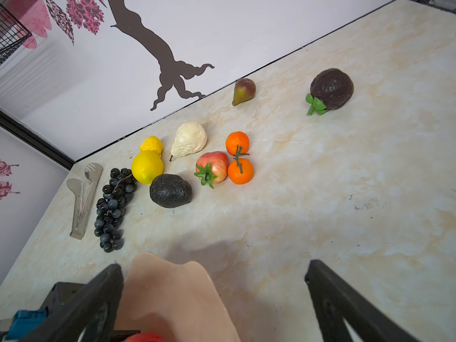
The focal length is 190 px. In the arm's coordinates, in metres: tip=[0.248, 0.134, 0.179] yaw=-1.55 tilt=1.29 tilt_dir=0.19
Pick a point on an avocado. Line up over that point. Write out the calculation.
Avocado: pixel (169, 188)
Going straight down, the gripper lands at: (291, 318)
Gap right in the image ≈ -0.148 m
Gap up in the image ≈ 0.177 m
Image right, in the arm's axes = (cos(yaw), sin(yaw)) = (cos(-1.55), sin(-1.55)) = (0.021, -1.000)
Image up, in the arm's axes = (-sin(yaw), cos(yaw)) = (1.000, 0.021)
Move = gap right × image right + gap up × image up = -0.148 × (0.021, -1.000) + 0.177 × (1.000, 0.021) = (0.174, 0.152) m
Target = tip + move = (0.248, 0.134) + (0.174, 0.152) = (0.422, 0.286) m
Distance to move = √(0.174² + 0.152²) = 0.231 m
Lined up to begin with (within 0.02 m)? 0.231 ≥ 0.02, so no
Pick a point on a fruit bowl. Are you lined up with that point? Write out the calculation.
Fruit bowl: pixel (171, 304)
Going straight down, the gripper lands at: (291, 318)
Gap right in the image ≈ -0.140 m
Gap up in the image ≈ 0.020 m
Image right, in the arm's axes = (cos(yaw), sin(yaw)) = (cos(-1.55), sin(-1.55)) = (0.021, -1.000)
Image up, in the arm's axes = (-sin(yaw), cos(yaw)) = (1.000, 0.021)
Move = gap right × image right + gap up × image up = -0.140 × (0.021, -1.000) + 0.020 × (1.000, 0.021) = (0.017, 0.140) m
Target = tip + move = (0.248, 0.134) + (0.017, 0.140) = (0.265, 0.274) m
Distance to move = √(0.017² + 0.140²) = 0.141 m
Lined up (within 0.02 m)? 0.141 ≥ 0.02, so no
